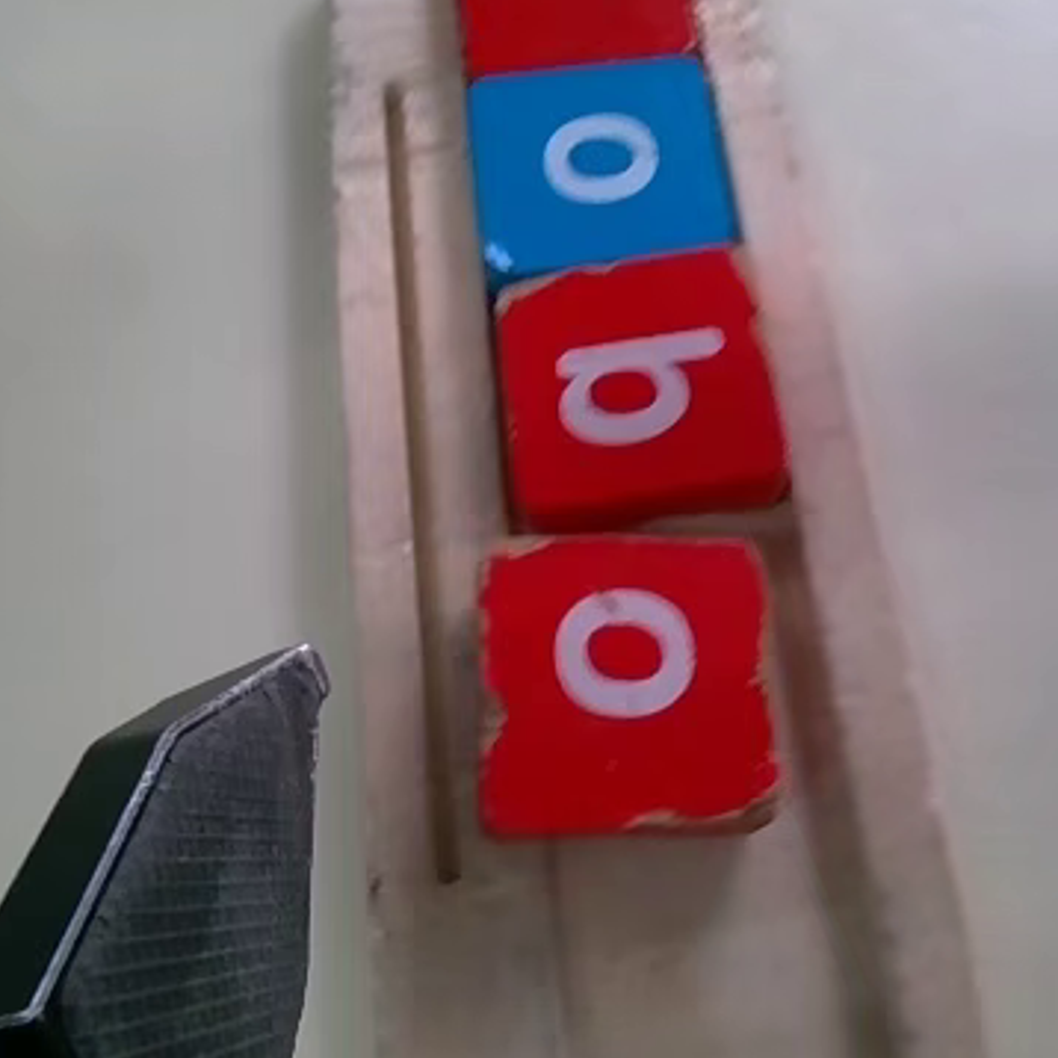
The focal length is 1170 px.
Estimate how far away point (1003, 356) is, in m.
0.15
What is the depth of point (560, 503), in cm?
12.8
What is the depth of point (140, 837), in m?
0.07
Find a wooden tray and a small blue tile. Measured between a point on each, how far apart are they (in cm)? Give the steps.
Wooden tray: pixel (633, 1006), depth ≈ 11.7 cm
Small blue tile: pixel (598, 164), depth ≈ 14.4 cm
Offset across the image ≈ 9.4 cm
Depth offset = 14.4 - 11.7 = 2.7 cm
Straight-line distance = sqrt(offset across the image^2 + depth offset^2) = sqrt(9.4^2 + 2.7^2) = 9.8 cm
